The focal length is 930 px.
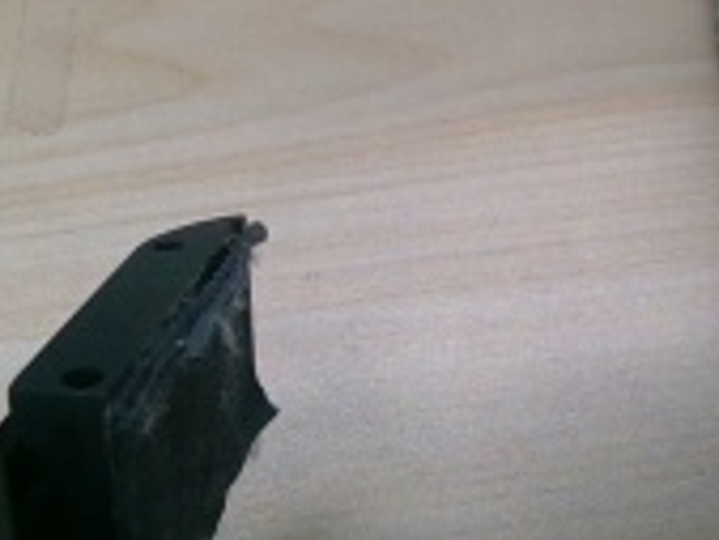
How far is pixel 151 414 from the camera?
0.242 ft

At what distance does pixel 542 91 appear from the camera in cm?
15.6

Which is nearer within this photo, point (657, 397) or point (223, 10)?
point (657, 397)

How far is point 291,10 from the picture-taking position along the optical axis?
0.17m

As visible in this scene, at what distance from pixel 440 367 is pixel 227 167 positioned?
49 millimetres

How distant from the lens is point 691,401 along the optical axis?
12.2 centimetres

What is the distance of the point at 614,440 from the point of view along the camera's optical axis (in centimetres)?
12.0

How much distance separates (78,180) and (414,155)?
2.09 inches

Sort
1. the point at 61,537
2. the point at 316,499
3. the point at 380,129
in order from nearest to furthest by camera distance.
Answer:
1. the point at 61,537
2. the point at 316,499
3. the point at 380,129

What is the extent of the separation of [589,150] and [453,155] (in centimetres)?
2.2

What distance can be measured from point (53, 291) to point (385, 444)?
0.05 m

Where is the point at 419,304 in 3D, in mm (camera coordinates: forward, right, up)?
(133, 9, -5)

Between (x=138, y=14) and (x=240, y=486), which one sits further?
(x=138, y=14)

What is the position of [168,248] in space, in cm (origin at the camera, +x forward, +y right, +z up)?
(9.4, -1.9, 0.2)

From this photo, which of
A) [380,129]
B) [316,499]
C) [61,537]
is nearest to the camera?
[61,537]

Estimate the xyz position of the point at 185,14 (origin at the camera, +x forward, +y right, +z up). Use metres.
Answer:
(0.171, -0.031, 0.047)

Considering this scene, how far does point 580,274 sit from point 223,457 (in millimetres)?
66

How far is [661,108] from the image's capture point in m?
0.15

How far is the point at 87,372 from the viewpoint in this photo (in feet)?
0.24

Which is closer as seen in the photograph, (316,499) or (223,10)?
(316,499)

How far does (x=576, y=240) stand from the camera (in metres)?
0.14

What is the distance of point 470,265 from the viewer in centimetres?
13.6

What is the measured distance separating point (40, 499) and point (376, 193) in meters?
0.08
